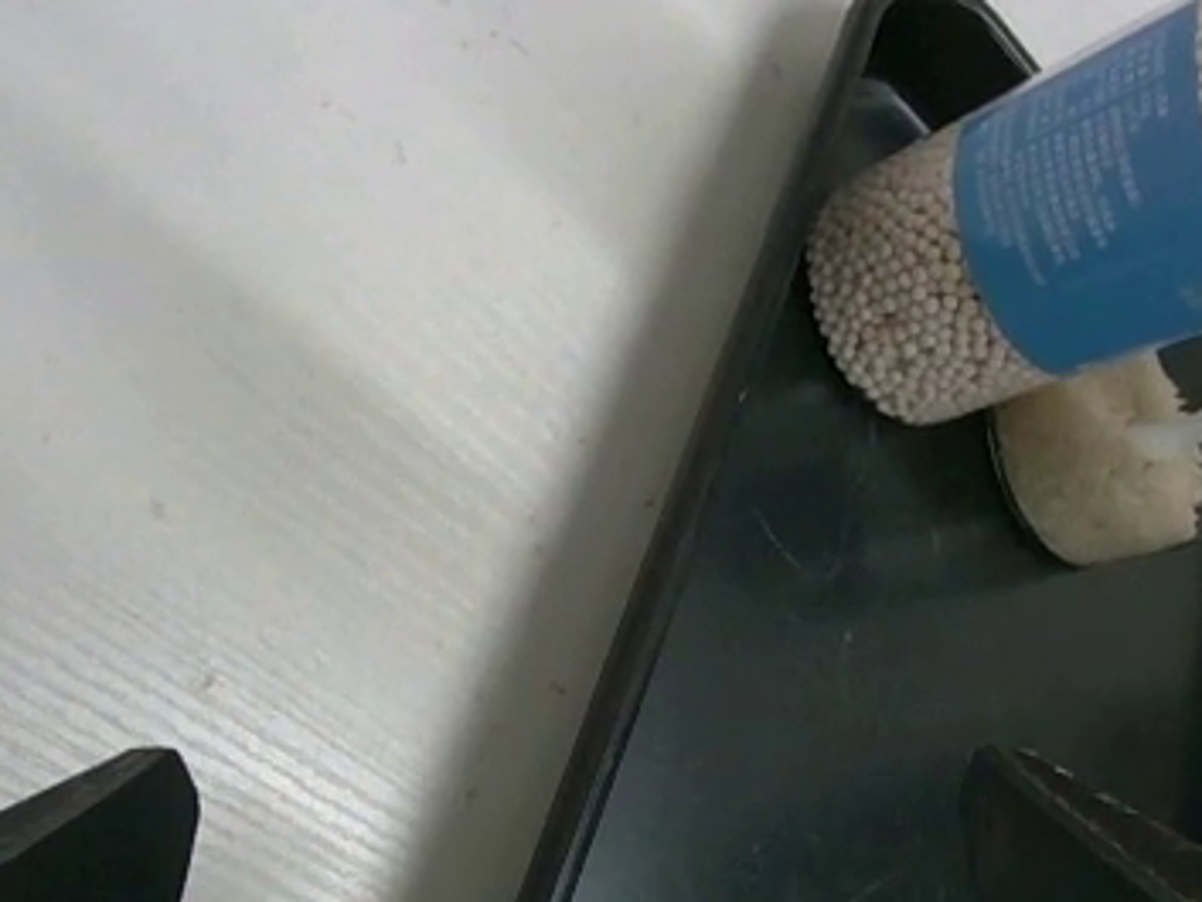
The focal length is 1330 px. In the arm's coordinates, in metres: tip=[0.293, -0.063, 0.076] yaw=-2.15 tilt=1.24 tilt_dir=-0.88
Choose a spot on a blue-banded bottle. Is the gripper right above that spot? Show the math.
Blue-banded bottle: at (1190, 137)
Spot straight below the gripper: (303, 825)
Gap right in the picture ≈ 0.106 m
Gap up in the picture ≈ 0.112 m
Picture right, in the arm's axes = (cos(yaw), sin(yaw)) = (cos(-2.15), sin(-2.15)) = (-0.547, -0.837)
Picture up, in the arm's axes = (-sin(yaw), cos(yaw)) = (0.837, -0.547)
Move = gap right · picture right + gap up · picture up = 0.106 · (-0.547, -0.837) + 0.112 · (0.837, -0.547) = (0.036, -0.150) m
Target = tip + move = (0.293, -0.063) + (0.036, -0.150) = (0.329, -0.213) m
Length of the move = √(0.036² + (-0.150)²) = 0.154 m
Lined up (within 0.02 m)? 0.154 ≥ 0.02, so no
